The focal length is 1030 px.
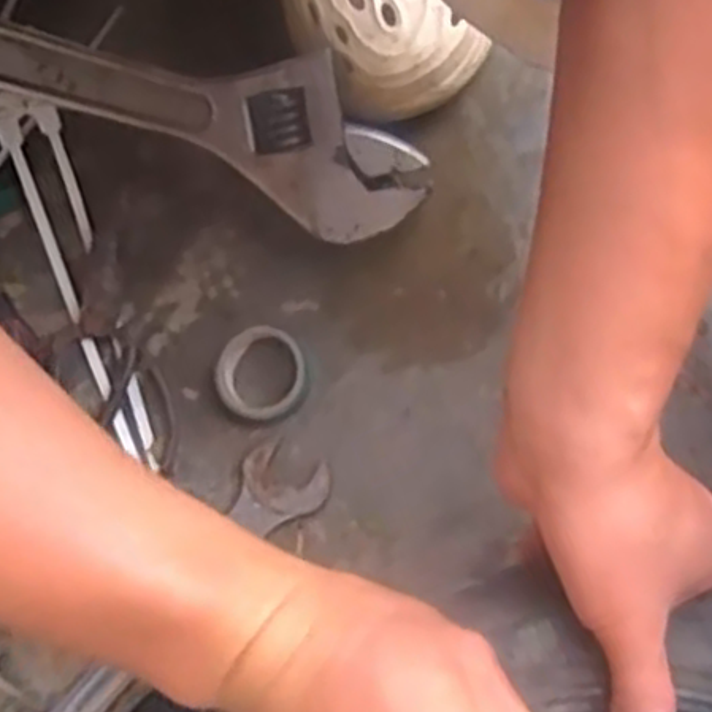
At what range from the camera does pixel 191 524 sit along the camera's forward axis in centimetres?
36.2

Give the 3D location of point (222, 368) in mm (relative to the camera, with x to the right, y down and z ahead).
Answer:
(-67, 4, 561)

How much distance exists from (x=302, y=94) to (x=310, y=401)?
0.530 ft

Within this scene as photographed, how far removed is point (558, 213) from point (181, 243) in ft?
0.997

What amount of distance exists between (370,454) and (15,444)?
242mm

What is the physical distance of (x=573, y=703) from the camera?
399 millimetres

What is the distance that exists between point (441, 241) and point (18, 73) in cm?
23.9

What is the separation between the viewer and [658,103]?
0.950 feet

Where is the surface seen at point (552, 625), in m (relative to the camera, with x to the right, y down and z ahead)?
(0.074, 0.099, 0.396)

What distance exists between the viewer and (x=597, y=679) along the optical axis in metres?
0.397

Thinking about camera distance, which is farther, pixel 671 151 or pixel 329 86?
pixel 329 86

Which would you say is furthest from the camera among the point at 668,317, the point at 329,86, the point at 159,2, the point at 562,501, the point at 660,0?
the point at 159,2

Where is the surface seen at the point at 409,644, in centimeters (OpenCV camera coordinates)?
(1.9, 9.0, 34.7)

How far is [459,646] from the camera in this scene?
1.176 ft

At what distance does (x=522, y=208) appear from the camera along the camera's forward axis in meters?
0.559

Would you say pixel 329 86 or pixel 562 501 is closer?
pixel 562 501

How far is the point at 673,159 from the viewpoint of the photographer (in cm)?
29.7

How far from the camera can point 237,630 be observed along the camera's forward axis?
1.163ft

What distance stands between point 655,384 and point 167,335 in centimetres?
31.0

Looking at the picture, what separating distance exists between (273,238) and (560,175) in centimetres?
28.3

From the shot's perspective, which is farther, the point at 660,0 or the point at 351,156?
the point at 351,156

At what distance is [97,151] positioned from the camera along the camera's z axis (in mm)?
594

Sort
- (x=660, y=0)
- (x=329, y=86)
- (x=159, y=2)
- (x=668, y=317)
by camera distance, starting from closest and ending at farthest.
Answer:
(x=660, y=0) < (x=668, y=317) < (x=329, y=86) < (x=159, y=2)
